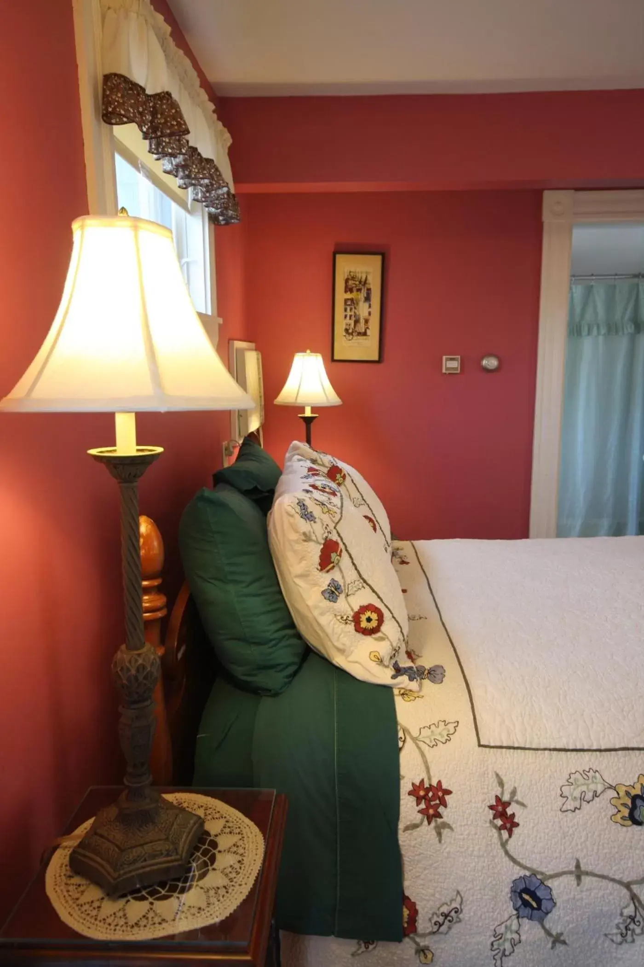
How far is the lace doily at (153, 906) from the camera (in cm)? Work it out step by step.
Edges: (52, 905), (263, 835)
Actual size ≈ 29.3 cm
Size in pixels = √((263 − 52)² + (905 − 835)²) = 222 px
Focal length ≈ 610 px
Depth = focal length × actual size ÷ size in pixels = 610 × 29.3 ÷ 222 = 80.5 cm
